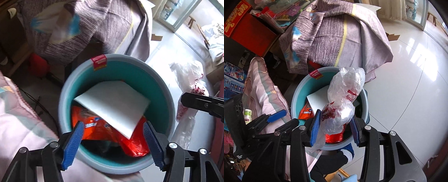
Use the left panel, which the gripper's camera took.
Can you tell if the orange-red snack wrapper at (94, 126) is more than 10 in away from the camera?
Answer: no
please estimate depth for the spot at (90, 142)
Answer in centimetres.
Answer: 22.4 cm
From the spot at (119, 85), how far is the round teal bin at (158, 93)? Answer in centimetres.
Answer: 10.1 cm
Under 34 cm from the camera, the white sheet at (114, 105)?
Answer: yes
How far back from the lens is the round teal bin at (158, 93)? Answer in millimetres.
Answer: 256 mm
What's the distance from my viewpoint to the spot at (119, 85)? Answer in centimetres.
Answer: 29.4 cm
